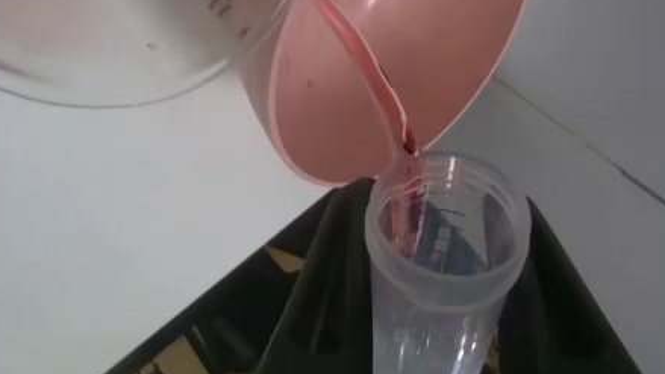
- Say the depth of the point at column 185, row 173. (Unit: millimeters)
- About 286 mm from the camera.
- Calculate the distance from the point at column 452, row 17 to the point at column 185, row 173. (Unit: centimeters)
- About 17.0 cm.
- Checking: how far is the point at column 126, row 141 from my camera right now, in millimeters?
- 247 mm from the camera.
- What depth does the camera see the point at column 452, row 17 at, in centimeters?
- Estimated at 26.8 cm.
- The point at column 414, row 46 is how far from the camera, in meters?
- Roughly 0.282 m from the viewpoint.
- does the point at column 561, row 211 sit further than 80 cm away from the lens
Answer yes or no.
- No
